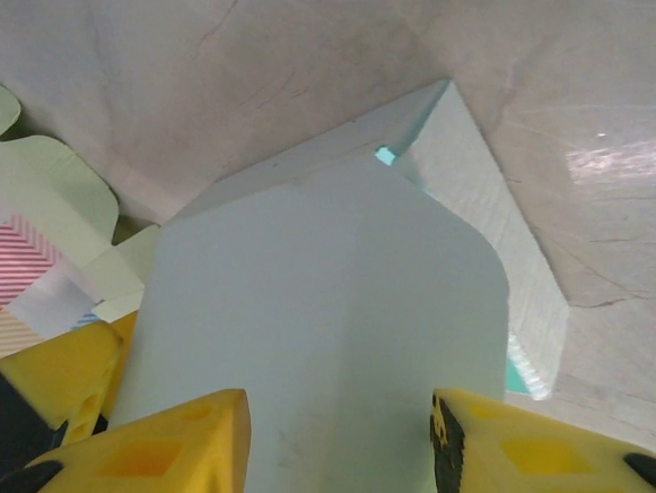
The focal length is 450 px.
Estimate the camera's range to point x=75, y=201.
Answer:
about 0.322 meters
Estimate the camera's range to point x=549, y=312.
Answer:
about 0.161 meters
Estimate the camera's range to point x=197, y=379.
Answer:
about 0.141 meters
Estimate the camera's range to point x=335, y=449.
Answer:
about 0.091 meters
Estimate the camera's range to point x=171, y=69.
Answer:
about 0.191 meters
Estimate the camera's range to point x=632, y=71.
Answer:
about 0.105 meters
